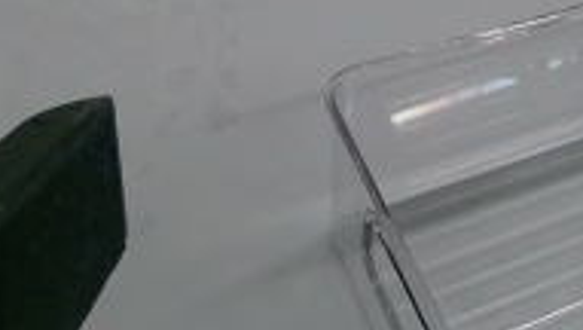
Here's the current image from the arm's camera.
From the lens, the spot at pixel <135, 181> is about 25.7 cm away.
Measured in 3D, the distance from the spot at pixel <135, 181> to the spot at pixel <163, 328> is 5.9 cm.
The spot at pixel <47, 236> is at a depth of 7.8 cm.
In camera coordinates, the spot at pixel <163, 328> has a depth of 22.5 cm.
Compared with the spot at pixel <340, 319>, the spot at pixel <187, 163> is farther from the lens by 3.7 cm.
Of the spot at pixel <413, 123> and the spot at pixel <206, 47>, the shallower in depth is the spot at pixel <413, 123>.
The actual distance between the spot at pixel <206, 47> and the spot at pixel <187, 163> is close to 6.2 cm.
